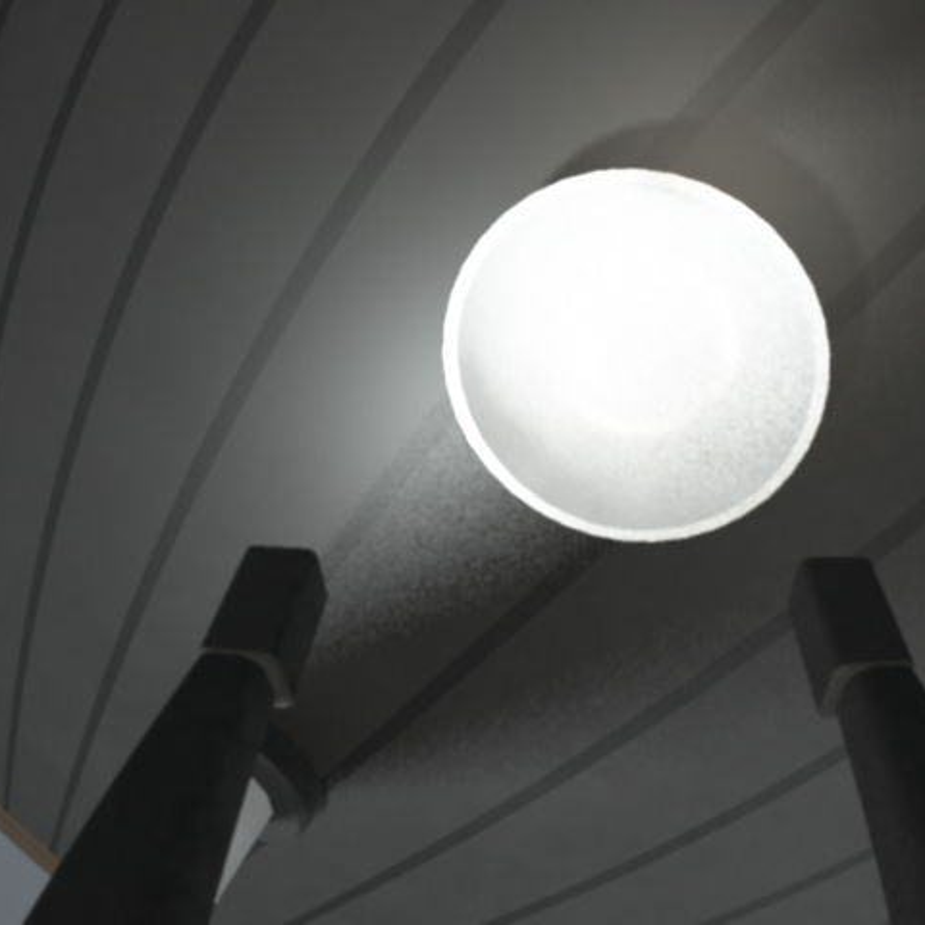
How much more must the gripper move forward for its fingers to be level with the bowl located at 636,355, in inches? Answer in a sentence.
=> Depth-wise, along the approach, the bowl located at 636,355 lies in front of the fingers by 4 in.
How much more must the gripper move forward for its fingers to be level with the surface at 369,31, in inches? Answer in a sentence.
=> Depth-wise, along the approach, the surface at 369,31 lies in front of the fingers by 5 in.
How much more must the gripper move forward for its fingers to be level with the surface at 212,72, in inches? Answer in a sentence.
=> Depth-wise, along the approach, the surface at 212,72 lies in front of the fingers by 6 in.
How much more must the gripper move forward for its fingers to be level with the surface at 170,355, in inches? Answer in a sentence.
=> Depth-wise, along the approach, the surface at 170,355 lies in front of the fingers by 5 in.
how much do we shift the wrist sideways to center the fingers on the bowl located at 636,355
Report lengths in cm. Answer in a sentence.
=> The lateral shift required before the jaws line up with the bowl located at 636,355 is 2 cm to the right.
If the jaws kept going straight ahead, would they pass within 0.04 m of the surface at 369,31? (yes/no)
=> No
